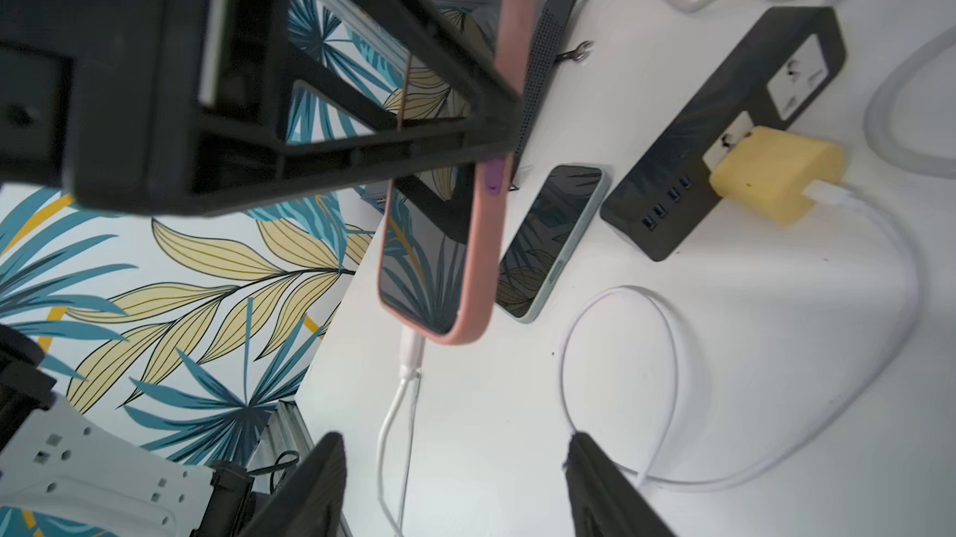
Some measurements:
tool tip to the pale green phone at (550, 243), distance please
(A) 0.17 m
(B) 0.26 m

(B)

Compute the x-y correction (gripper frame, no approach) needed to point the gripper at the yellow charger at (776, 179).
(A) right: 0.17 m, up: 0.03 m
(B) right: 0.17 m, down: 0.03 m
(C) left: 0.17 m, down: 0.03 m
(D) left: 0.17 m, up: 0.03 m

(A)

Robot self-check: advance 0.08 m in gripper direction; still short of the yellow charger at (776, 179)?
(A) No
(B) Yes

(B)

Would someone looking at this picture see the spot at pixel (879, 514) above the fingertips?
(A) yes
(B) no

(B)

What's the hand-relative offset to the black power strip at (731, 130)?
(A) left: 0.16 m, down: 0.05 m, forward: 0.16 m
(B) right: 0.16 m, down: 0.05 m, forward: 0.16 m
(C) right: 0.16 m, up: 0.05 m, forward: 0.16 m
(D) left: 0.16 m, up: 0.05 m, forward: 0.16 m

(C)

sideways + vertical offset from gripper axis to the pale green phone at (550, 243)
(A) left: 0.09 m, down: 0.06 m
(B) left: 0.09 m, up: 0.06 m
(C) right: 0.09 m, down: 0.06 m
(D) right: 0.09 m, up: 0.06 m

(C)

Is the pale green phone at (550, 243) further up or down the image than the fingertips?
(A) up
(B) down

(A)

